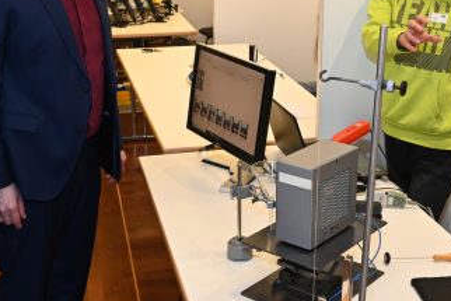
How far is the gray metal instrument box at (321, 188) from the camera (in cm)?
168.3
